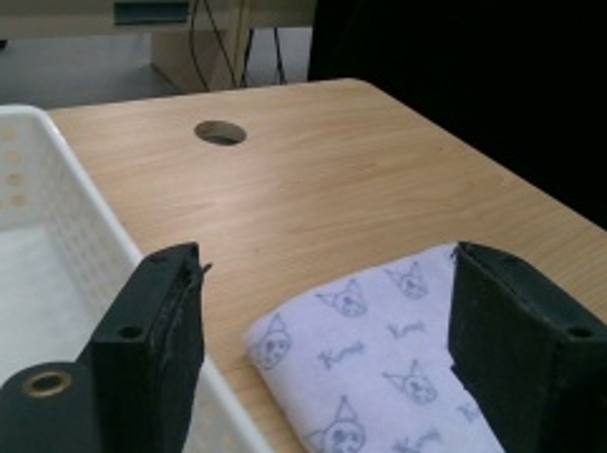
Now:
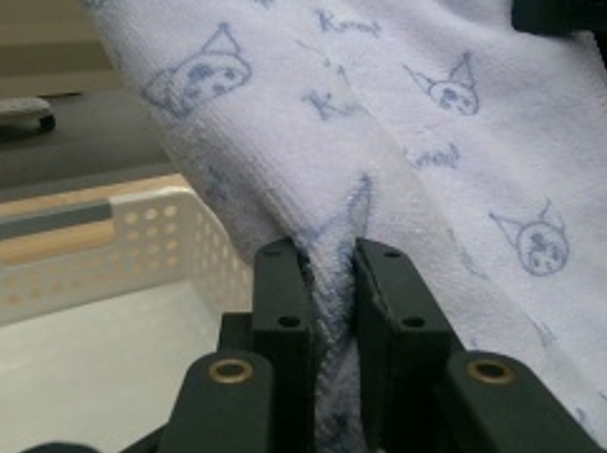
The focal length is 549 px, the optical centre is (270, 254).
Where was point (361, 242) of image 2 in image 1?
moved
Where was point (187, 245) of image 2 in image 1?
[35, 180]
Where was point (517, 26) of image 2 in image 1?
moved
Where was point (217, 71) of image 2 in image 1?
out of view
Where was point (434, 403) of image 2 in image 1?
on the gripper
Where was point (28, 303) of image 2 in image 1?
out of view
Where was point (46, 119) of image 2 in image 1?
out of view
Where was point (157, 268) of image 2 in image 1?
out of view
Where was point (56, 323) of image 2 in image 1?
out of view
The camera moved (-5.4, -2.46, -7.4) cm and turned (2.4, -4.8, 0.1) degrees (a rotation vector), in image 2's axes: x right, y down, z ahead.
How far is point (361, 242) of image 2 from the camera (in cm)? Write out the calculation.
Same point in image 1: it moved, so can't triangulate
Estimated depth ≈ 10.5 cm
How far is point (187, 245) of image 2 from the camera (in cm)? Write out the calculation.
Same point in image 1: (35, 180)
Lens distortion: small
Without the rotation = (35, 180) rotated by (-2.4, 4.8, -0.1) degrees = (88, 206)
Parallax in x = 88 − 187 = -99 px
Pixels from centre = 88 − 270 = -182 px
Depth = (focal length × move right − pixels from centre × move ahead) / parallax = (549 × (-5.4) − (-182) × (-7.4)) / (-99) = (-2964.6 − 1346.8) / (-99) = -4311.4 / (-99) = 43.5 cm
